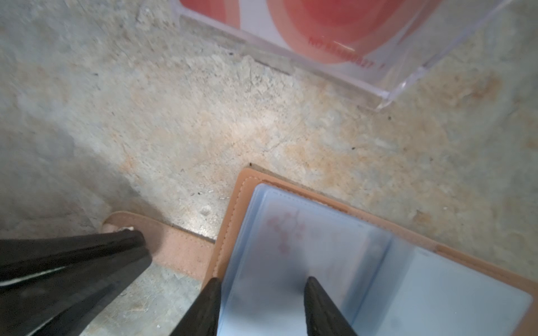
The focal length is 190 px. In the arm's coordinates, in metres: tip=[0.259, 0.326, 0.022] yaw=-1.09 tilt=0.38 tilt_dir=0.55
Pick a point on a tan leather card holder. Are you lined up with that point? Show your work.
Tan leather card holder: at (229, 209)
Going straight down, the gripper lands at: (262, 282)
Gap right in the picture ≈ -0.018 m
Gap up in the picture ≈ 0.035 m
Picture right, in the arm's axes = (cos(yaw), sin(yaw)) = (cos(-1.09), sin(-1.09)) = (0.462, -0.887)
Picture up, in the arm's axes = (-sin(yaw), cos(yaw)) = (0.887, 0.462)
Move = gap right × picture right + gap up × picture up = -0.018 × (0.462, -0.887) + 0.035 × (0.887, 0.462) = (0.023, 0.032) m
Goal = tip + move = (0.259, 0.326) + (0.023, 0.032) = (0.282, 0.358) m
Distance to move = √(0.023² + 0.032²) = 0.039 m
Lined up (within 0.02 m)? 0.039 ≥ 0.02, so no
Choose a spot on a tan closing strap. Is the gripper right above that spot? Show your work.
Tan closing strap: at (180, 244)
Going straight down, the gripper lands at: (262, 282)
Gap right in the picture ≈ -0.044 m
Gap up in the picture ≈ 0.016 m
Picture right, in the arm's axes = (cos(yaw), sin(yaw)) = (cos(-1.09), sin(-1.09)) = (0.462, -0.887)
Picture up, in the arm's axes = (-sin(yaw), cos(yaw)) = (0.887, 0.462)
Move = gap right × picture right + gap up × picture up = -0.044 × (0.462, -0.887) + 0.016 × (0.887, 0.462) = (-0.006, 0.046) m
Goal = tip + move = (0.259, 0.326) + (-0.006, 0.046) = (0.253, 0.372) m
Distance to move = √((-0.006)² + 0.046²) = 0.046 m
Lined up (within 0.02 m)? 0.046 ≥ 0.02, so no
